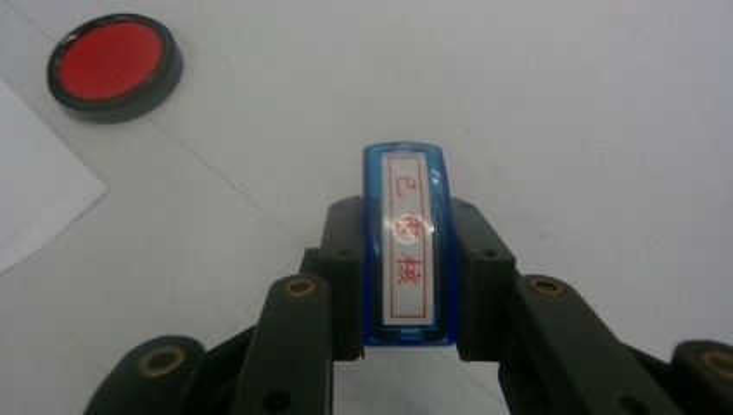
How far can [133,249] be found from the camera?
0.173m

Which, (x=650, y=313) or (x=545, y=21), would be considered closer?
(x=650, y=313)

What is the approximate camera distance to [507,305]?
0.073 metres

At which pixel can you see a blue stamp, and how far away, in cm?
[408,248], 8.5 cm

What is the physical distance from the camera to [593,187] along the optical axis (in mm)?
177

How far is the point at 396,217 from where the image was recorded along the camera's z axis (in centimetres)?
8.8

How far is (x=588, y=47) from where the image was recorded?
21.1cm

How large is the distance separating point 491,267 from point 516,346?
1.5 cm

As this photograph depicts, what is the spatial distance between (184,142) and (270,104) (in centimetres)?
4.9

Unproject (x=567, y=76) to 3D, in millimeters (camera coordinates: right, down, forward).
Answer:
(110, -71, 203)

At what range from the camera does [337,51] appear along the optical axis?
0.215 meters

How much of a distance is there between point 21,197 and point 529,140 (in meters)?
0.255

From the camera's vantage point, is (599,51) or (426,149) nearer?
(426,149)

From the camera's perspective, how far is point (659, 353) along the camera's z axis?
0.486 ft

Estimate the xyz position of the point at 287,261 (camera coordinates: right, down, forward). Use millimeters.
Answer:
(-35, 25, 168)

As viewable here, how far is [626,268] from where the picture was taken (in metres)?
0.162

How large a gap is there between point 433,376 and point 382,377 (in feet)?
0.065
